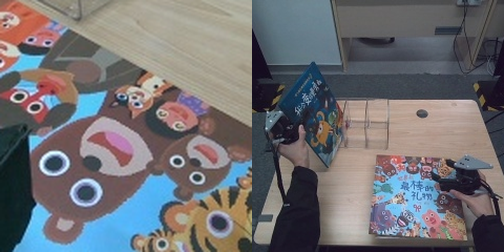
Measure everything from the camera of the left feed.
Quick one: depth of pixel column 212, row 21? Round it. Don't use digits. thirty centimetres
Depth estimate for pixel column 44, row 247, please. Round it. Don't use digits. twelve centimetres
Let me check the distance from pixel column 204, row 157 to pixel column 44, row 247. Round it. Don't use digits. seven centimetres
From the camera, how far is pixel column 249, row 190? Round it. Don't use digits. thirteen centimetres
